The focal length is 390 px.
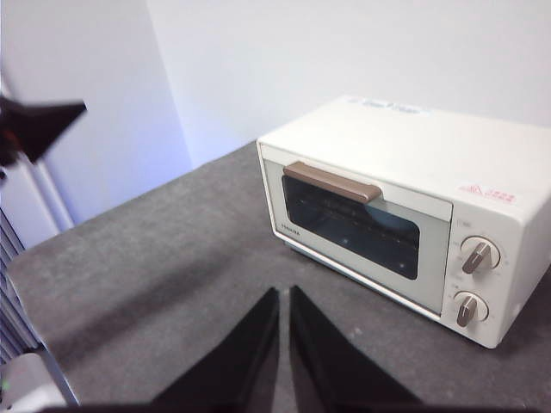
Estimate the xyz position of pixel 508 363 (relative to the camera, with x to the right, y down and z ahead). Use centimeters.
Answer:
(25.6, 18.0, 44.2)

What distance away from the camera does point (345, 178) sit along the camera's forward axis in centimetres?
46.6

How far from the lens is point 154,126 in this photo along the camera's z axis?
1.445m

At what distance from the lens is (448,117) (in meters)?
0.538

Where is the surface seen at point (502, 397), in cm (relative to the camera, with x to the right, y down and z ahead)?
(23.3, 20.3, 41.1)

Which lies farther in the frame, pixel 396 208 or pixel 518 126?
pixel 518 126

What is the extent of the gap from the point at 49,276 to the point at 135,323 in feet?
0.764

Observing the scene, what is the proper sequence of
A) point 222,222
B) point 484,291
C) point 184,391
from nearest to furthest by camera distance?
point 184,391 < point 484,291 < point 222,222

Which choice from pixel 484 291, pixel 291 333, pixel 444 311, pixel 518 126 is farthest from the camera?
pixel 518 126

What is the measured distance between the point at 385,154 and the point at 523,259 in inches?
7.23

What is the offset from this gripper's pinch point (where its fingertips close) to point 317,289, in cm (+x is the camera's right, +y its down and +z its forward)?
(5.1, 9.5, 45.1)

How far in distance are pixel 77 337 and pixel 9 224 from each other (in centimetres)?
97.9

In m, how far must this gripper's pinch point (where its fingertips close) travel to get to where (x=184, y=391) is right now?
0.057

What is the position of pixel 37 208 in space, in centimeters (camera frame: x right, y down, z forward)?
(-84.3, 1.1, 134.3)

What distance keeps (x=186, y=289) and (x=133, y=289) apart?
91mm

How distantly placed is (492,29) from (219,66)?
0.731m

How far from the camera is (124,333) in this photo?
1.812ft

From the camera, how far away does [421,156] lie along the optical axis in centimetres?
45.4

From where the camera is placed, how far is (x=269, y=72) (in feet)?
3.303

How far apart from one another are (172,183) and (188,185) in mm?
46

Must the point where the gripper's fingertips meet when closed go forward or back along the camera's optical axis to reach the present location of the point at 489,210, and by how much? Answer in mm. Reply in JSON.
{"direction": "forward", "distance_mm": 231}

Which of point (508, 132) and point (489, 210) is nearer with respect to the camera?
point (489, 210)

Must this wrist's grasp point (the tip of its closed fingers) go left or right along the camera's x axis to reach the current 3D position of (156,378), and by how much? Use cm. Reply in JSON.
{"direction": "left", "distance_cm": 15.8}

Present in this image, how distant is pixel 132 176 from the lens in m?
1.480

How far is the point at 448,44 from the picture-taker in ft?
2.247

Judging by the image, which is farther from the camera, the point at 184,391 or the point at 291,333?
the point at 291,333

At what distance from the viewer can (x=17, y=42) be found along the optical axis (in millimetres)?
1125
